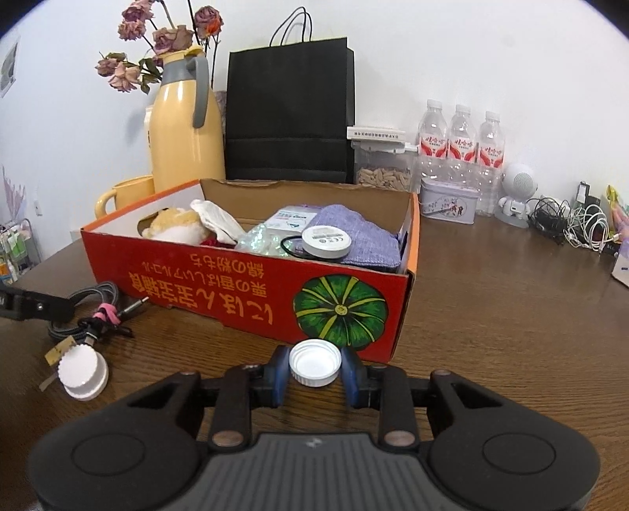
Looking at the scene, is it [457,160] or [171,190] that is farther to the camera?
[457,160]

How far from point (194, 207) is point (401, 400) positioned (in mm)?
261

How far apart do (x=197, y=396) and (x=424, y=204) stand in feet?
1.620

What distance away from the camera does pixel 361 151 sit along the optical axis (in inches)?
18.55

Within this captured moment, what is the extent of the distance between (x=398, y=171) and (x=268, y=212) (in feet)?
0.792

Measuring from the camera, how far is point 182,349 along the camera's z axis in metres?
0.200

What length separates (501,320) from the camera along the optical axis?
0.230m

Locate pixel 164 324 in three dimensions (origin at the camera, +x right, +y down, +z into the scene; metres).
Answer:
(-0.128, 0.034, 0.223)

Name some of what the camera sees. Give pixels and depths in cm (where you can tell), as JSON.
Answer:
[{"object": "red box", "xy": [252, 291], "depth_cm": 19.2}, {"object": "round tin", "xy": [325, 241], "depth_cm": 23.3}, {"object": "purple cloth", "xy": [354, 236]}, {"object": "brown bench", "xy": [511, 315], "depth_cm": 23.7}, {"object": "white bottle cap", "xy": [315, 363], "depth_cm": 13.6}, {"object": "plush toy", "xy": [177, 228], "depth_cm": 27.9}]

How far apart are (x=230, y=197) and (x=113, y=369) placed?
0.316 m

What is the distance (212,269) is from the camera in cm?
19.3

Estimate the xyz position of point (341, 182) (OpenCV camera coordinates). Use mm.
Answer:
(49, -187, 518)

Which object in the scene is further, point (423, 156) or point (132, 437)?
point (423, 156)

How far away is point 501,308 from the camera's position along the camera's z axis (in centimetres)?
24.7

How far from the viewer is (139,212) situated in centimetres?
31.8

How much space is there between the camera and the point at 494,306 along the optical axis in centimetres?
25.1

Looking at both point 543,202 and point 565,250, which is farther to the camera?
point 543,202

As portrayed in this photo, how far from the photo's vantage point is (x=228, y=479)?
0.043m
